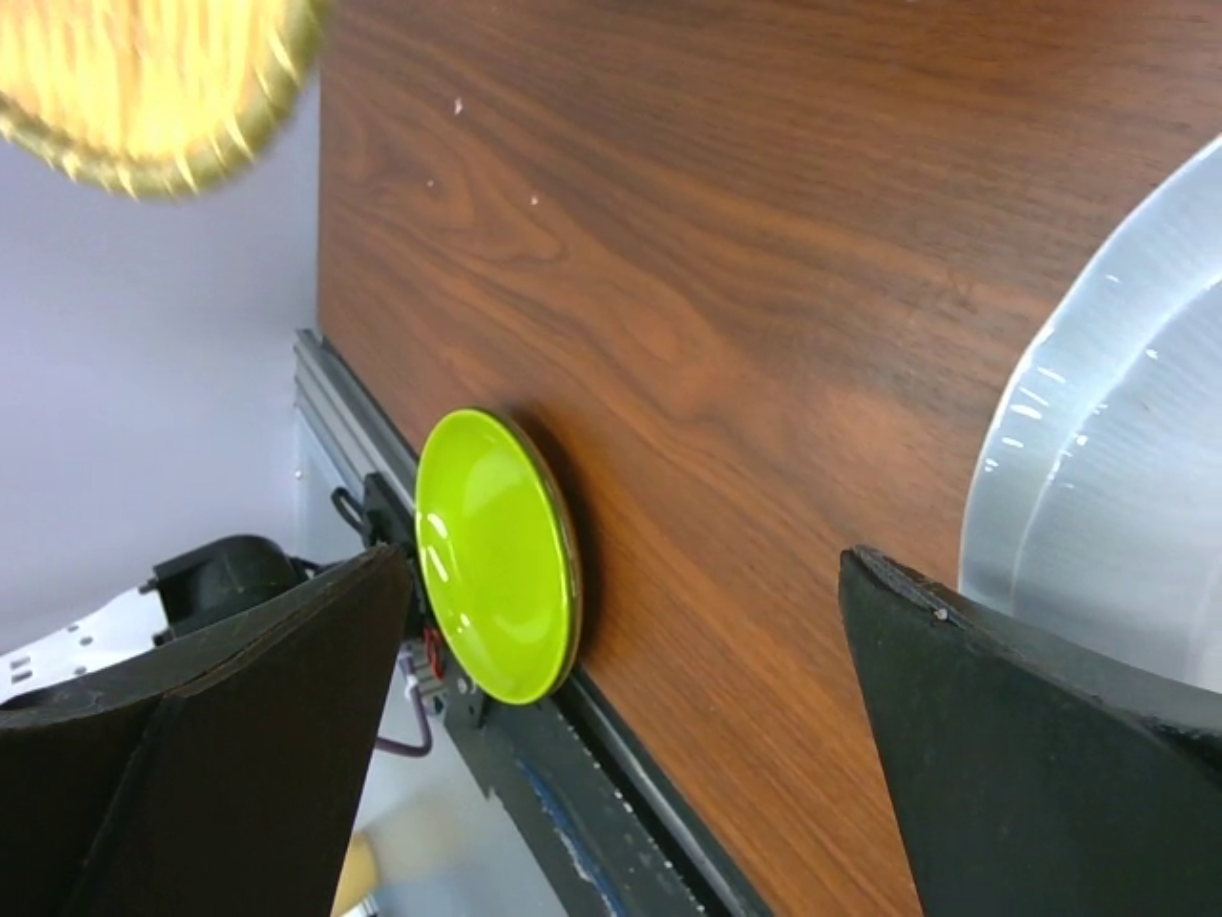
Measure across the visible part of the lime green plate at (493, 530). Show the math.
Actual span ≈ 14.8 cm
Opposite edges: (472, 410), (523, 703)
Span in the image = √((523 − 472)² + (703 − 410)²) = 297 px
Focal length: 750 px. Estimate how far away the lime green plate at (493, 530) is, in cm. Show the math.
Depth = focal length × actual span ÷ span in the image = 750 × 14.8 ÷ 297 = 37.4 cm
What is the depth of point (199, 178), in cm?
15.1
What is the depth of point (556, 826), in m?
0.406
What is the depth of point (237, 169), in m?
0.149
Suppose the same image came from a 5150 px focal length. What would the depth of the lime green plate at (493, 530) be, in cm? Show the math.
Depth = focal length × actual span ÷ span in the image = 5150 × 14.8 ÷ 297 = 256.6 cm
